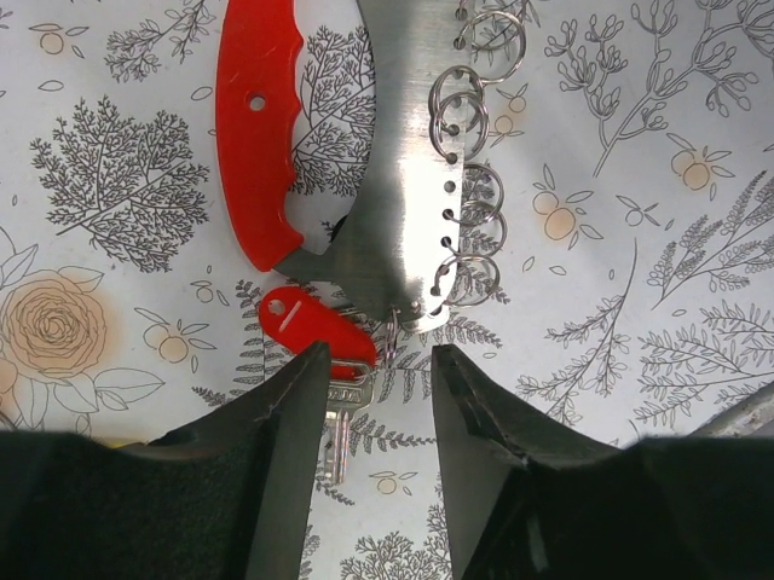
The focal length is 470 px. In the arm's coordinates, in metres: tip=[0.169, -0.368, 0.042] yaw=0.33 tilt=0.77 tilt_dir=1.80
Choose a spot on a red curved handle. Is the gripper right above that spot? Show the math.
Red curved handle: at (261, 41)
Going straight down, the gripper lands at: (371, 334)
Offset right in the picture ≈ -0.038 m
Offset up in the picture ≈ 0.105 m
Picture right, in the arm's axes = (cos(yaw), sin(yaw)) = (cos(0.33), sin(0.33)) = (0.946, 0.324)
Picture up, in the arm's axes = (-sin(yaw), cos(yaw)) = (-0.324, 0.946)
Move = offset right · picture right + offset up · picture up = -0.038 · (0.946, 0.324) + 0.105 · (-0.324, 0.946) = (-0.070, 0.087) m
New position = tip + move = (0.169, -0.368) + (-0.070, 0.087) = (0.099, -0.281) m
Length of the move = √((-0.070)² + 0.087²) = 0.112 m
Lined up (within 0.02 m)? 0.112 ≥ 0.02, so no
